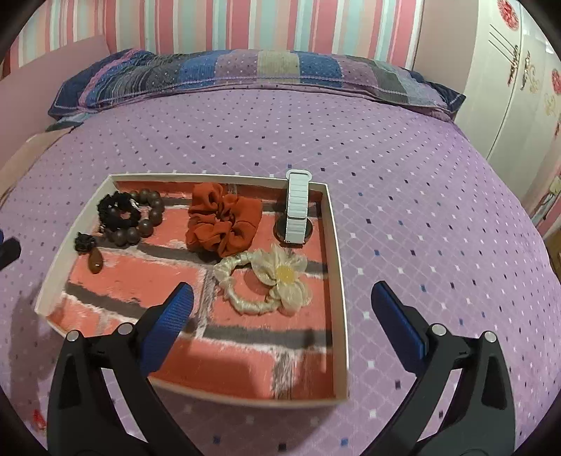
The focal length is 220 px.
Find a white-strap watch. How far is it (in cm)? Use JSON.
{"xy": [296, 214], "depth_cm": 22.2}
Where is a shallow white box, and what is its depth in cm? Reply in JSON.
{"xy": [336, 267], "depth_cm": 19.6}
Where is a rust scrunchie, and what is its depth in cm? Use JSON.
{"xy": [220, 224], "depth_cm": 20.1}
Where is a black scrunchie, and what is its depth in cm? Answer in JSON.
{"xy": [116, 208], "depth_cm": 23.1}
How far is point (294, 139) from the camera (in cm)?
40.7
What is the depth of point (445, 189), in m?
0.34
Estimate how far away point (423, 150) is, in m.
0.45
